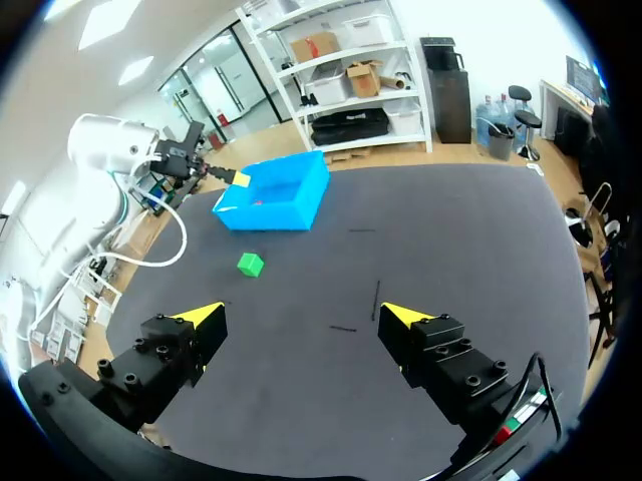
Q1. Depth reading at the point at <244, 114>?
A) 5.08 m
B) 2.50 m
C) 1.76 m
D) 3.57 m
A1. D) 3.57 m

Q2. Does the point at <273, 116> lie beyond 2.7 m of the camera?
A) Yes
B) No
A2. A) Yes

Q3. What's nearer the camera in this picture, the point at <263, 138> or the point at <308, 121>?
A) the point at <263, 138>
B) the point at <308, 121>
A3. B) the point at <308, 121>

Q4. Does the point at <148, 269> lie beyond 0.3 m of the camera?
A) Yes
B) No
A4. A) Yes

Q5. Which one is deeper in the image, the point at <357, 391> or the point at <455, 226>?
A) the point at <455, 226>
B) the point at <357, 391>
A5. A) the point at <455, 226>

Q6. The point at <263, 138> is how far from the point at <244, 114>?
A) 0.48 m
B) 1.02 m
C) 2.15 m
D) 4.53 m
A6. B) 1.02 m

